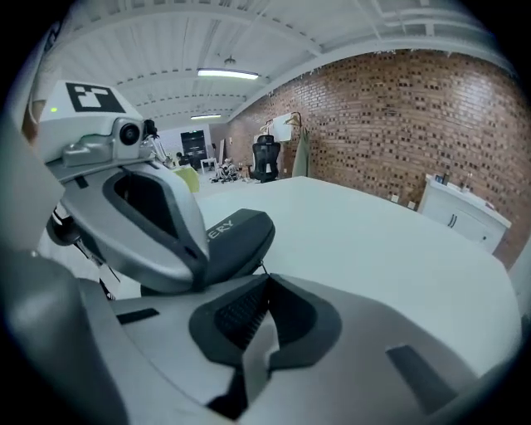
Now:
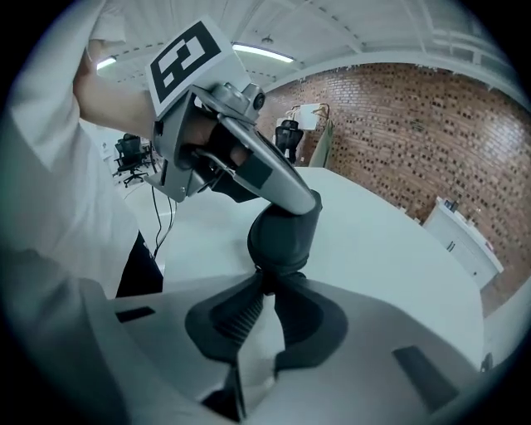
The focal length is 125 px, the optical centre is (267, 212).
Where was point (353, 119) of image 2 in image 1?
[326, 121]
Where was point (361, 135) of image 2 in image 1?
[337, 135]
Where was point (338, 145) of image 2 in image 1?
[317, 150]
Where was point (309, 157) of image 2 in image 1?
[291, 167]
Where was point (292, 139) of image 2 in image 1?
[271, 153]
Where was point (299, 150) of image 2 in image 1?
[281, 163]
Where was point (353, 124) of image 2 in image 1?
[327, 125]
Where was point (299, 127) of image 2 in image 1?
[276, 140]
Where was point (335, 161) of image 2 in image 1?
[317, 166]
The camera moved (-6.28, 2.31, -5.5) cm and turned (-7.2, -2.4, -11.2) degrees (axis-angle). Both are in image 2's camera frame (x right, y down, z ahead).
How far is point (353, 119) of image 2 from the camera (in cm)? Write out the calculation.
Match in image 1: (326, 121)
Lens distortion: too large to triangulate
Estimated depth ≈ 153.4 cm
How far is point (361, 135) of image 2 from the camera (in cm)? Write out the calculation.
Match in image 1: (337, 135)
Lens distortion: too large to triangulate
Estimated depth ≈ 151.9 cm
